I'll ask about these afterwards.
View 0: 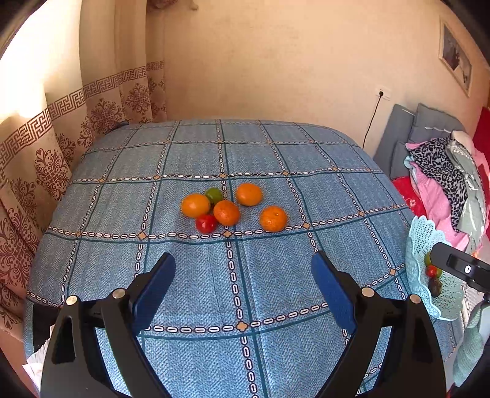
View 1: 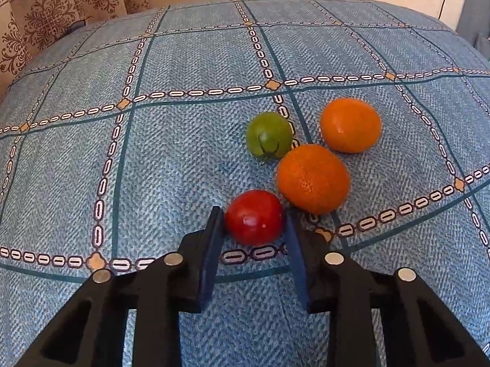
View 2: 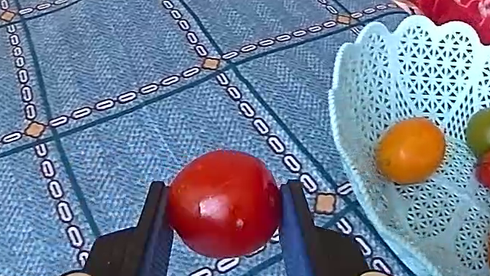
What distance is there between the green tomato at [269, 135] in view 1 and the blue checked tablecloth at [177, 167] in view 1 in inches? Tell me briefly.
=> About 2.3 inches apart.
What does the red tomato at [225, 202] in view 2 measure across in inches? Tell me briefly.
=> Just about 1.0 inches.
